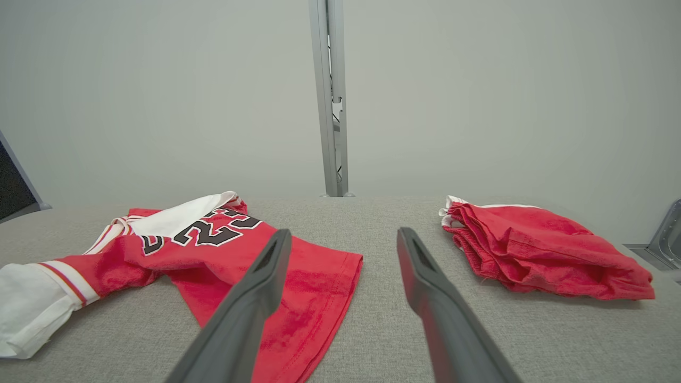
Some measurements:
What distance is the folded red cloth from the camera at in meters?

0.225 meters

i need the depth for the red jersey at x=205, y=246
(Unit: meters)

0.260 meters

